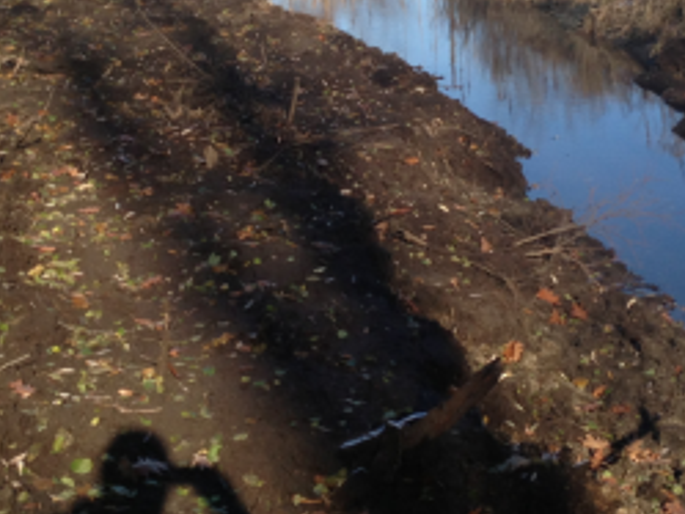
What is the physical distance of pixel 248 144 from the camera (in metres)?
7.96

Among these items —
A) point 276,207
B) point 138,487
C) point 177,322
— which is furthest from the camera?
point 276,207

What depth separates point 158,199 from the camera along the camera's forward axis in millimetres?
6809

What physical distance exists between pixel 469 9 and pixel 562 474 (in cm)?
1330

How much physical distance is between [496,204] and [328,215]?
5.03 feet

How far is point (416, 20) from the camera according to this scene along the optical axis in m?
16.1

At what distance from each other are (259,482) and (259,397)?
573mm

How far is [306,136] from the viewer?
8.24 meters

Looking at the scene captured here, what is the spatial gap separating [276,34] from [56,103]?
3.99m

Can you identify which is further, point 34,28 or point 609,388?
point 34,28

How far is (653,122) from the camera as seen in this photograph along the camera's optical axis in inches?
448

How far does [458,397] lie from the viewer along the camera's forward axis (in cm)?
416

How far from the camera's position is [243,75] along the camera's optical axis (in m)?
10.2

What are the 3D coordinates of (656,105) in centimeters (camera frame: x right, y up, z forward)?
(333, 161, 1198)

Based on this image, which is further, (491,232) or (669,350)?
(491,232)

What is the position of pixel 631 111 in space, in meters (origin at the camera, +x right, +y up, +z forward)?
(3.02, 1.53, 11.80)

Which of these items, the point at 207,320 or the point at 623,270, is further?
the point at 623,270

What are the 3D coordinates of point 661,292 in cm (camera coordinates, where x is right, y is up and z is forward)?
(202, -22, 729)

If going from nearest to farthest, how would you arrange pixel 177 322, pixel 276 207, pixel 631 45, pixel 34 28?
pixel 177 322 → pixel 276 207 → pixel 34 28 → pixel 631 45

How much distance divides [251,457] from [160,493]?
383mm

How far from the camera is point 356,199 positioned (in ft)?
23.3

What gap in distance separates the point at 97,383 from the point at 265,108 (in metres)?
4.58

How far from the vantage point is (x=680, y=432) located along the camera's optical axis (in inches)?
196
